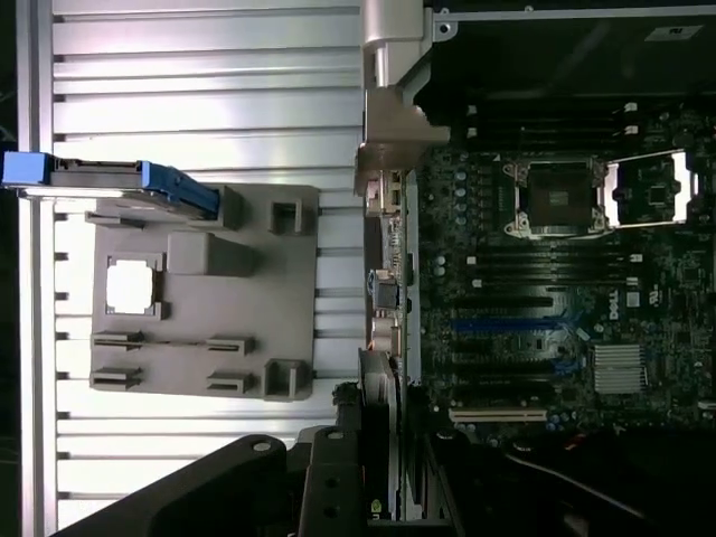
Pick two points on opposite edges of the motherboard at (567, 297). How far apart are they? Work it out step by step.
True size ≈ 29.7 cm
Edges: (565, 110), (569, 430)
Size in the image = √((569 - 565)² + (430 - 110)²) = 320 px
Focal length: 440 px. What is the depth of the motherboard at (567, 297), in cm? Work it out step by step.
Depth = focal length × true size / size in the image = 440 × 29.7 / 320 = 40.8 cm
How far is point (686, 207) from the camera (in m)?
0.355
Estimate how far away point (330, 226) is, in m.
0.432
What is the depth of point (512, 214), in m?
0.407
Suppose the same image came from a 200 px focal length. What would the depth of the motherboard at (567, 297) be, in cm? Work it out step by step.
Depth = focal length × true size / size in the image = 200 × 29.7 / 320 = 18.6 cm
